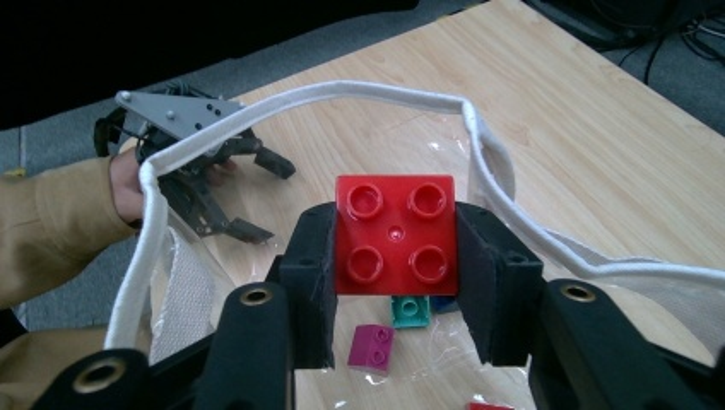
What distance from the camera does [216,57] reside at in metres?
1.372

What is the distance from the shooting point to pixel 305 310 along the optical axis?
0.072m

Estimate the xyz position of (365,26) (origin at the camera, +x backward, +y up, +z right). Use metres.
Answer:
(-1.560, 0.760, 0.018)

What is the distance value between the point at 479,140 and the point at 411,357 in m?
0.203

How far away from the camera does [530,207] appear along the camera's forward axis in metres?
0.366

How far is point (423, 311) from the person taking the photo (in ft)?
0.998

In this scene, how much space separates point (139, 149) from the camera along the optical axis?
0.301 metres

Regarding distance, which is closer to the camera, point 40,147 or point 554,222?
point 554,222

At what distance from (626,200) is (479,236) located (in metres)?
0.367

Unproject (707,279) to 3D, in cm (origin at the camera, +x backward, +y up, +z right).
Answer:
(-12.4, -2.4, 11.6)

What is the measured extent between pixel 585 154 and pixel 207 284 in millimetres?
392

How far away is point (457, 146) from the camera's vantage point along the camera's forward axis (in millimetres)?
412

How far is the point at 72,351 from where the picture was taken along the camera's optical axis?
0.364 metres

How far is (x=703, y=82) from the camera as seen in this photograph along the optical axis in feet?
4.361

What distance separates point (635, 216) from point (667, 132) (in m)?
0.129

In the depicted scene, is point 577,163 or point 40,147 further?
point 40,147
